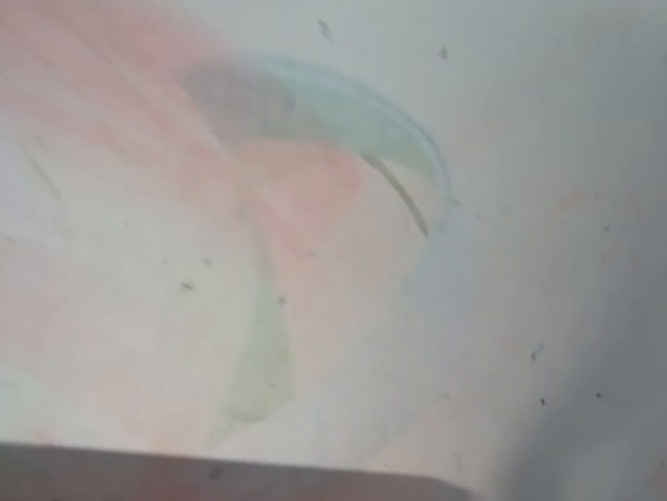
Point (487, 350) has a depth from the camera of 11 centimetres.
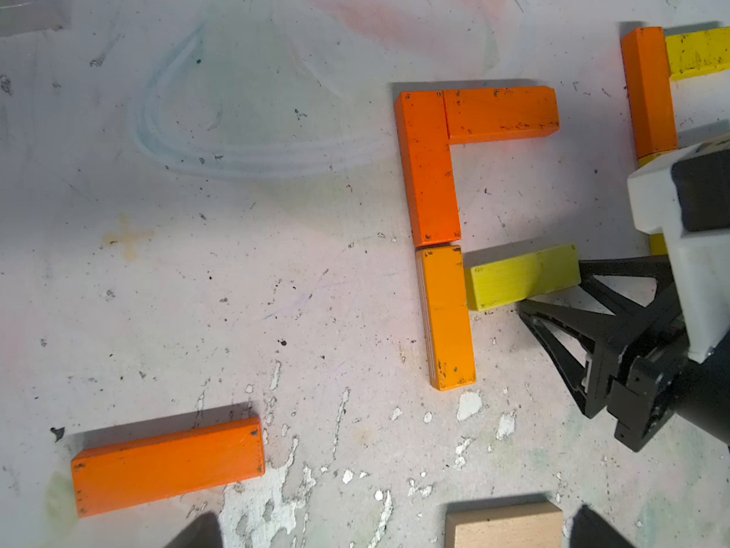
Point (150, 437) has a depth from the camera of 22 centimetres.
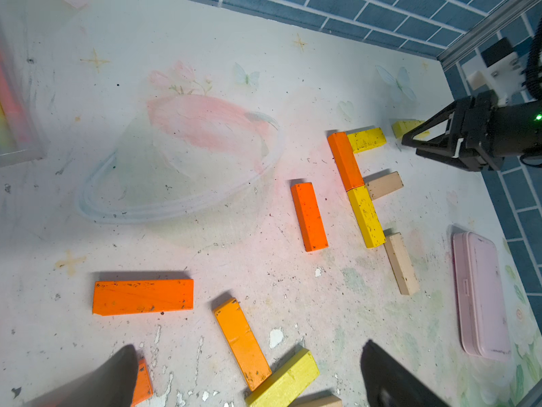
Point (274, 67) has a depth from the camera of 38 centimetres.
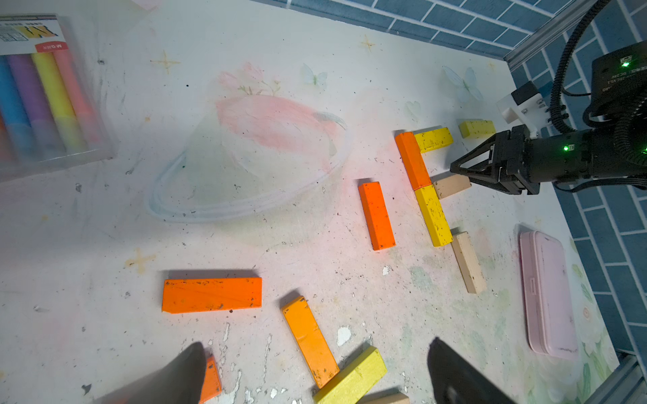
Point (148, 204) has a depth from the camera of 23 centimetres.
